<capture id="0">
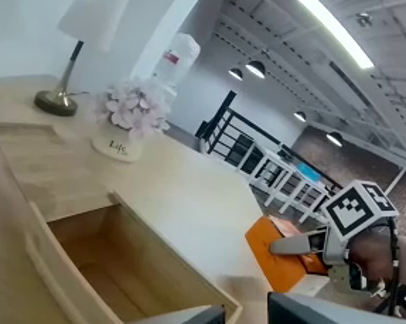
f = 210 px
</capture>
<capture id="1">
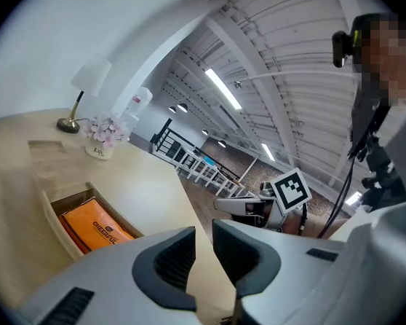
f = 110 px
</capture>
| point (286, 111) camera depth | 2193 millimeters. |
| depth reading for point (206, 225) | 1821 millimeters. |
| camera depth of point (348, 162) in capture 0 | 4226 millimeters. |
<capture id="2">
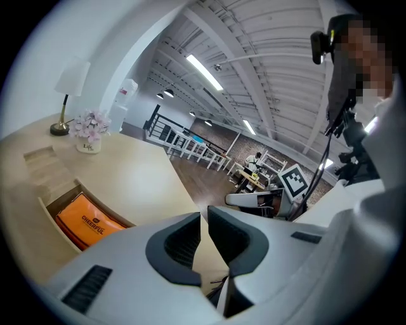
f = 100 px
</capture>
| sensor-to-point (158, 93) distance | 3987 millimeters. |
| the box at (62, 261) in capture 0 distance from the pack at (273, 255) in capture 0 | 294 millimeters. |
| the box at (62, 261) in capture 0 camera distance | 160 millimeters. |
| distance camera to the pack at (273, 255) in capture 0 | 316 millimeters. |
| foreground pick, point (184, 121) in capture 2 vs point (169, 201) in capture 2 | Point (169, 201) in capture 2. |
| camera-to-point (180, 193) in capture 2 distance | 464 millimeters. |
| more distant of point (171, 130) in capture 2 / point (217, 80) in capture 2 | Point (171, 130) in capture 2. |
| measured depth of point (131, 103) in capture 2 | 3461 millimeters. |
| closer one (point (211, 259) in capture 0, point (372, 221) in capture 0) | Point (372, 221) in capture 0. |
